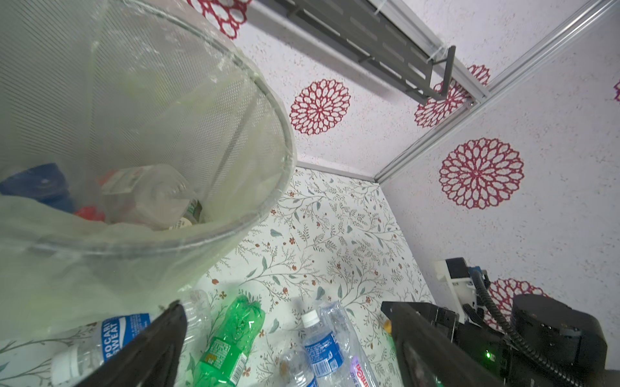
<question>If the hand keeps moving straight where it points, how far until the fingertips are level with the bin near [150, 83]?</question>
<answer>About 0.240 metres</answer>
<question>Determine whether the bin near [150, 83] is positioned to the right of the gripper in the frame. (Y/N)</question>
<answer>N</answer>
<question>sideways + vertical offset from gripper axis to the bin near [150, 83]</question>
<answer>0.181 metres to the left, 0.079 metres up</answer>
